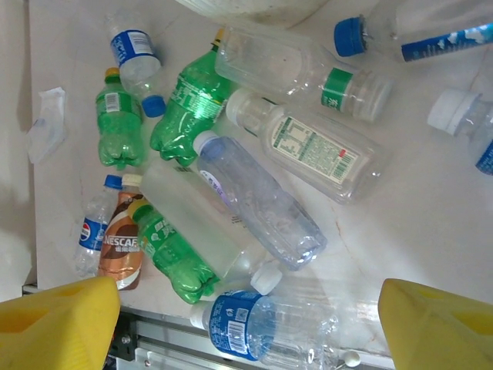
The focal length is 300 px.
<question>Reading the objects left to right like words in a sentence, does the green bottle at (199,95) come before or after the cap at (454,103)?
(a) before
(b) after</question>
<answer>(a)</answer>
<question>Making a two-panel strip of the green bottle at (199,95) and the cap at (454,103) arranged as they are in the photo, which panel goes on the left, the green bottle at (199,95) or the cap at (454,103)?
(a) the cap
(b) the green bottle</question>
<answer>(b)</answer>
<question>In a left-to-right mirrored copy of this picture, which half holds the brown Nescafe bottle at (120,262): left or right?
(a) right
(b) left</question>
<answer>(a)</answer>
<question>Consider two claims. First: the green bottle at (199,95) is farther from the lens than the cap at (454,103). Second: the cap at (454,103) is farther from the lens than the green bottle at (199,95). Which one is correct, the first claim or the second claim?
(a) the second claim
(b) the first claim</question>
<answer>(b)</answer>
<question>A card covers exactly one half of the image, right or left. Which half must it be if the brown Nescafe bottle at (120,262) is hidden?
(a) right
(b) left</question>
<answer>(b)</answer>
<question>If the image is read out row by row starting from the top, is the green bottle at (199,95) reached after the brown Nescafe bottle at (120,262)?
(a) yes
(b) no</question>
<answer>(b)</answer>
